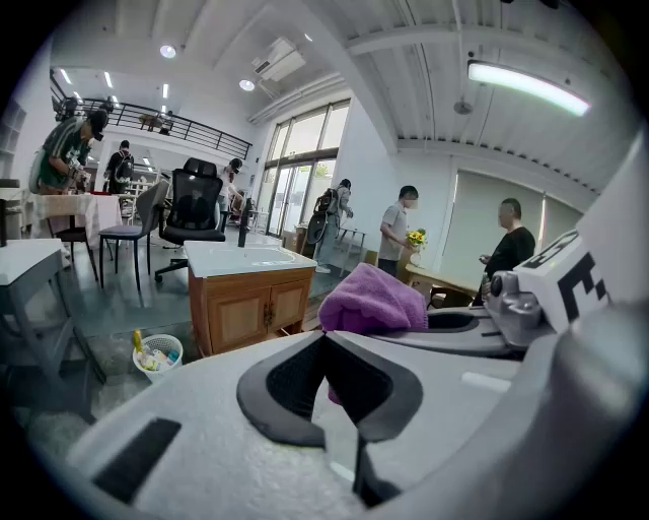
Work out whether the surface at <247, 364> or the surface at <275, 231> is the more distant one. the surface at <275, 231>
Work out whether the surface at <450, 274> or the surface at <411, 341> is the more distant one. the surface at <450, 274>
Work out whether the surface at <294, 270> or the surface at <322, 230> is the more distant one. the surface at <322, 230>
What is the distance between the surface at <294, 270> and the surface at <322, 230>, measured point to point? approximately 1.33 m
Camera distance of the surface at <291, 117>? approximately 4.29 m
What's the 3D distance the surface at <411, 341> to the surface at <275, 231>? approximately 4.97 m
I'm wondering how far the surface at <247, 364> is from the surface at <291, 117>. approximately 6.70 m
